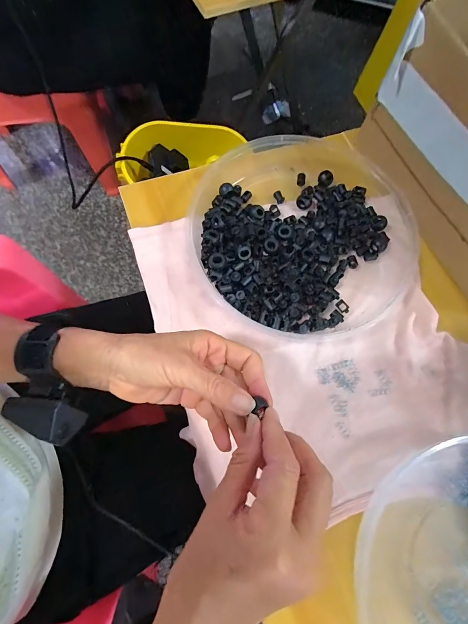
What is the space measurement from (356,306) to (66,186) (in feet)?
3.10

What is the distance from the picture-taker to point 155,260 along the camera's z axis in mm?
332

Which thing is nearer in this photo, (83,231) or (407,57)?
(407,57)

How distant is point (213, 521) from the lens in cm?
18.2

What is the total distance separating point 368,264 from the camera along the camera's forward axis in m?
0.35

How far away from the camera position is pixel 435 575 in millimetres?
264

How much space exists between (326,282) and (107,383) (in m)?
0.23

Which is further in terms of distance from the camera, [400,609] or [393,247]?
[393,247]

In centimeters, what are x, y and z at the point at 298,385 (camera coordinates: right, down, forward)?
(6.4, 7.3, 30.6)

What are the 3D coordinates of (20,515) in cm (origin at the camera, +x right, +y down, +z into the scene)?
(-17.6, 16.8, 25.4)

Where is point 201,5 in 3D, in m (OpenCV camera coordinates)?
(-0.049, -0.463, 0.467)

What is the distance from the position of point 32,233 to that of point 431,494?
104.8 cm

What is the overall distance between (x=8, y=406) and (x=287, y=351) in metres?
0.25

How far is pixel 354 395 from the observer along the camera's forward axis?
30.6 centimetres

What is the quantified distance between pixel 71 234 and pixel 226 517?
921mm

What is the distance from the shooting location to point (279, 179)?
0.38 metres

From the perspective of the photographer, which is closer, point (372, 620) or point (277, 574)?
point (277, 574)

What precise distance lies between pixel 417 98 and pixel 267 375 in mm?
314

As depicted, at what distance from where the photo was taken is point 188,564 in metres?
0.17

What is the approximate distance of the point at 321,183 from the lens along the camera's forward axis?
36.9cm

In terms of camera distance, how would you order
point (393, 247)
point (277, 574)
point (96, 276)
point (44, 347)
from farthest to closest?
1. point (96, 276)
2. point (393, 247)
3. point (44, 347)
4. point (277, 574)

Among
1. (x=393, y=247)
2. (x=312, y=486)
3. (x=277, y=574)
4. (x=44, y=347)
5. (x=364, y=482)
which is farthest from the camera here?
(x=393, y=247)

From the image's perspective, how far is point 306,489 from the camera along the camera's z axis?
17.9cm
